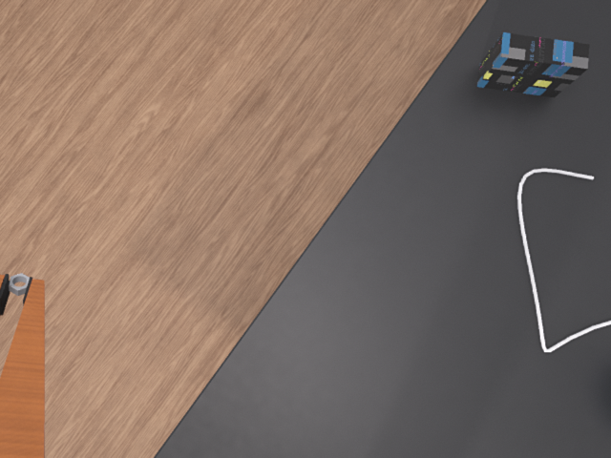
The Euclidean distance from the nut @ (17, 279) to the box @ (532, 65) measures 53.6 cm.
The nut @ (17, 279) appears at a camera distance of 32.2 cm.
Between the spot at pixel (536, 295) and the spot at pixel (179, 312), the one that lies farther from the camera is the spot at pixel (179, 312).
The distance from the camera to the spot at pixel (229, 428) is 65.0 cm.
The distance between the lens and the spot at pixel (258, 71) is 161.0 cm.
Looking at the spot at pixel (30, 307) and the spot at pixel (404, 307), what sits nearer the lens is the spot at pixel (30, 307).
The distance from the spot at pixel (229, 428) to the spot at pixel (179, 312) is 88.3 cm.
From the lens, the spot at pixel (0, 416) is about 25.6 cm away.
